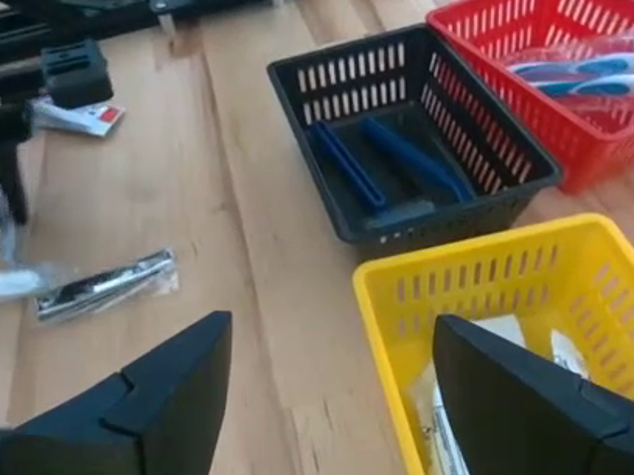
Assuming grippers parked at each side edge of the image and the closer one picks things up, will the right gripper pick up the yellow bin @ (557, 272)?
yes
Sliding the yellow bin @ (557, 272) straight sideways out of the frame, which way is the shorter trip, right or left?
right
